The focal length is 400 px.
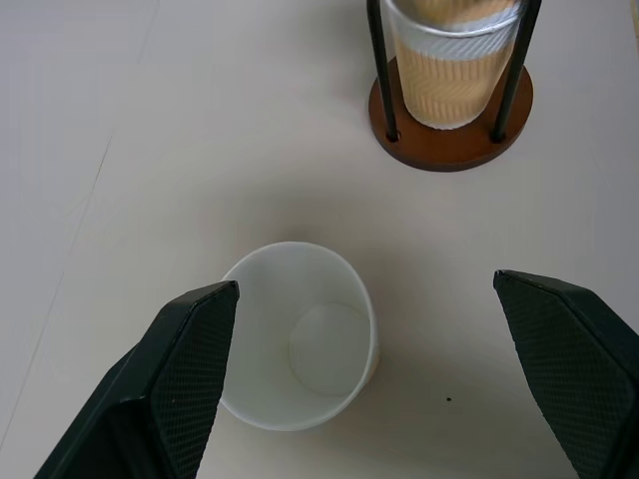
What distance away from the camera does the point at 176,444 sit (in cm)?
6.6

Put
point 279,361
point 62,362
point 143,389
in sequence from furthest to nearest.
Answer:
point 62,362, point 279,361, point 143,389

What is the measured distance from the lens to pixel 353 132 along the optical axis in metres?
0.27

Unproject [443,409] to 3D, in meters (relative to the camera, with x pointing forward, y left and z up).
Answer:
(0.202, -0.064, -0.087)

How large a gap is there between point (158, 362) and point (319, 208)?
0.668 feet

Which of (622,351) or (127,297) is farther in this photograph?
(127,297)

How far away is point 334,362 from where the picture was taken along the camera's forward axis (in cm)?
22.1

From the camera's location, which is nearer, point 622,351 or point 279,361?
point 622,351

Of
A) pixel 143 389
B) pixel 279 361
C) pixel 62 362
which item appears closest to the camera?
pixel 143 389

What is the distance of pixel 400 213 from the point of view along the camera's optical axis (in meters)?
0.25

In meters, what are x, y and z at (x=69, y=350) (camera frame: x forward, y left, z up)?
(0.283, 0.182, -0.080)

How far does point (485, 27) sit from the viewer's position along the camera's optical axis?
0.17 meters

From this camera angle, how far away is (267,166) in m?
0.28

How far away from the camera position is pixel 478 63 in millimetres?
188

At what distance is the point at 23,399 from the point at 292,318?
0.719 ft

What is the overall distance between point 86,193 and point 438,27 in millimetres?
291

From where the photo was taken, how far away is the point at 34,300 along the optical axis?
0.30 meters

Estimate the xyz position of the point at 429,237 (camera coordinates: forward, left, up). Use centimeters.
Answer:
(23.8, -6.6, 0.3)

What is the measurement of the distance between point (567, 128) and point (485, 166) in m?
0.05

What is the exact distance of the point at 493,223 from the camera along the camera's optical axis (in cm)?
23.2

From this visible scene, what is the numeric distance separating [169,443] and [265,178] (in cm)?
22.8

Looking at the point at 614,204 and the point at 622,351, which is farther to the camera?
the point at 614,204

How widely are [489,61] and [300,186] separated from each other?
0.14 meters
